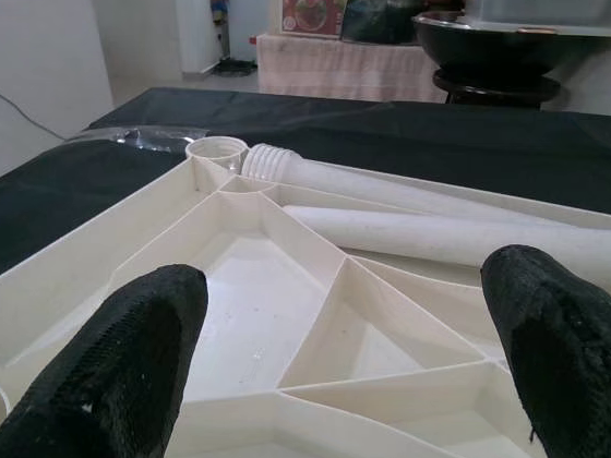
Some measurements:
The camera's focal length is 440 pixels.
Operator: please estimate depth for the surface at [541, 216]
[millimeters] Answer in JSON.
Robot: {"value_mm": 305}
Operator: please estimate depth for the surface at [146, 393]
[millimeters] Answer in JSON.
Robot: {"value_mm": 73}
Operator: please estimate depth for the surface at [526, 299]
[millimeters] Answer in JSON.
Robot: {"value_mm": 83}
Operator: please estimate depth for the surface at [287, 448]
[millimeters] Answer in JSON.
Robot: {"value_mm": 186}
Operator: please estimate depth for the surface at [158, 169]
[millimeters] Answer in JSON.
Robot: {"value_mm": 419}
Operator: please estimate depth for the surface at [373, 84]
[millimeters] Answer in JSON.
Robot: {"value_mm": 1172}
